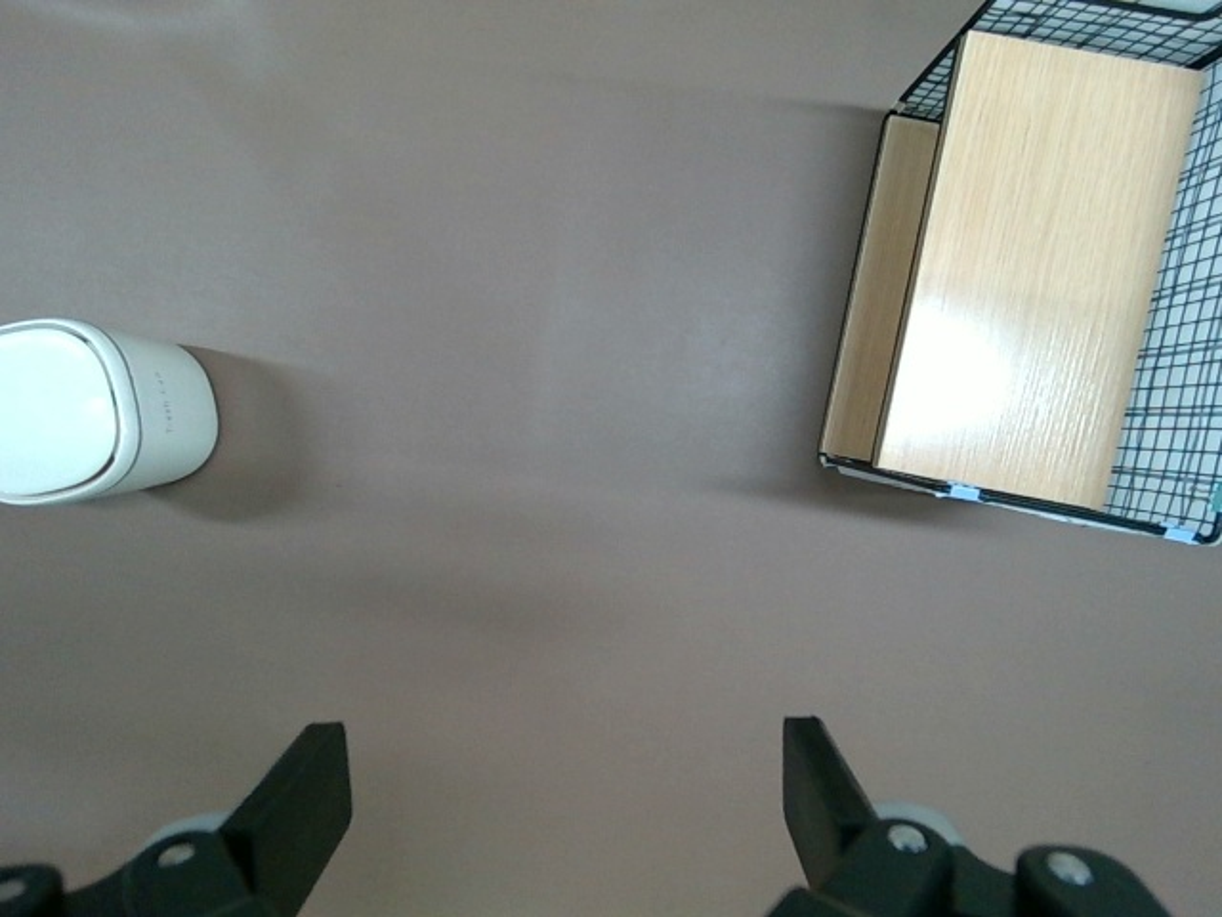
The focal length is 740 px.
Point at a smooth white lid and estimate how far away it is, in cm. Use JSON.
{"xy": [58, 400], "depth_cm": 51.5}
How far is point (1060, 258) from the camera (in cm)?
46.7
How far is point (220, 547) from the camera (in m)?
0.66
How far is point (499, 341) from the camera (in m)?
0.64
